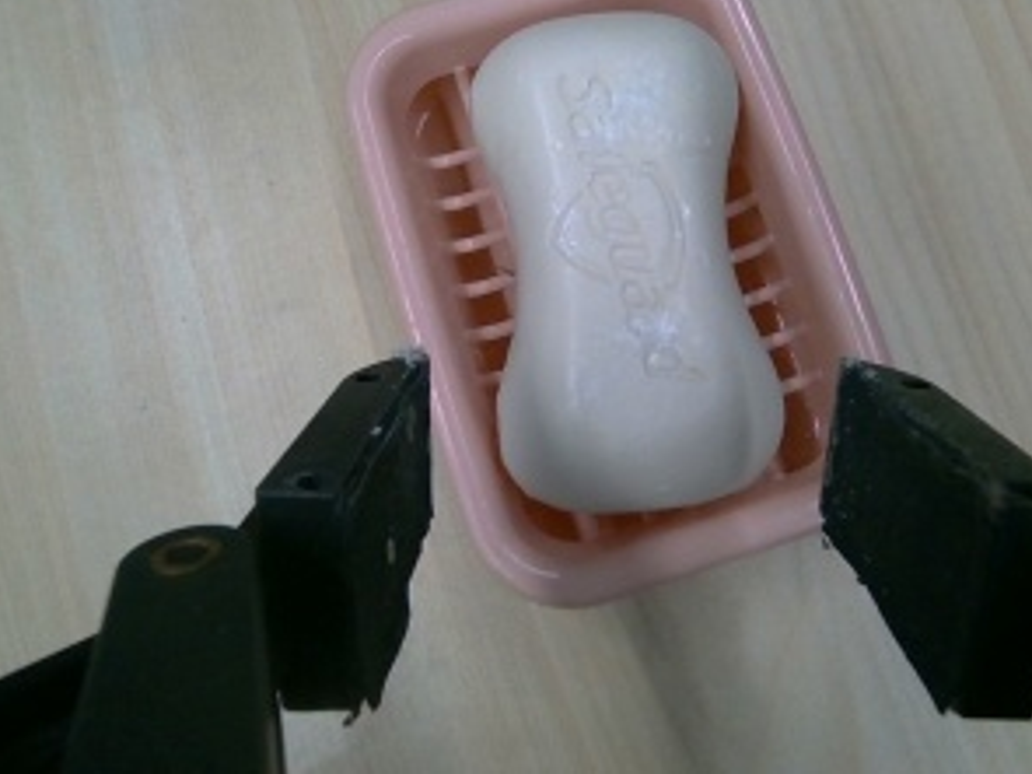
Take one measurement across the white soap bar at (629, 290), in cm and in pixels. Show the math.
True size ≈ 8.9 cm
Opposite edges: (605, 16), (649, 508)
Size in the image = sqrt((649 - 605)^2 + (508 - 16)^2) = 494 px
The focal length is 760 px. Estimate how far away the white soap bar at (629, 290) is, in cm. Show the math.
Depth = focal length * true size / size in the image = 760 * 8.9 / 494 = 13.7 cm
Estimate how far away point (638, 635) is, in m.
0.166
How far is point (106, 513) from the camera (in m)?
0.171
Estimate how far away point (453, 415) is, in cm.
14.2
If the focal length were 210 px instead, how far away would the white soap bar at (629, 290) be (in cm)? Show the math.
Depth = focal length * true size / size in the image = 210 * 8.9 / 494 = 3.8 cm
